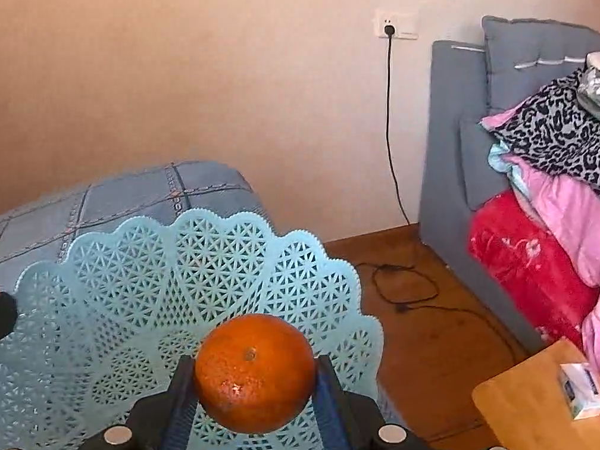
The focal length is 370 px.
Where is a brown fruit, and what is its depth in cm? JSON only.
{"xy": [254, 374], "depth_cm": 10.2}
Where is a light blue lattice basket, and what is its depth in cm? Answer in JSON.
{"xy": [108, 321], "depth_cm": 23.3}
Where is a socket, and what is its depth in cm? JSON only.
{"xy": [406, 28], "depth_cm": 98.5}
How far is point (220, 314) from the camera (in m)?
0.24
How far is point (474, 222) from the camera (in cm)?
111.0
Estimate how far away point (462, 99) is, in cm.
106.3
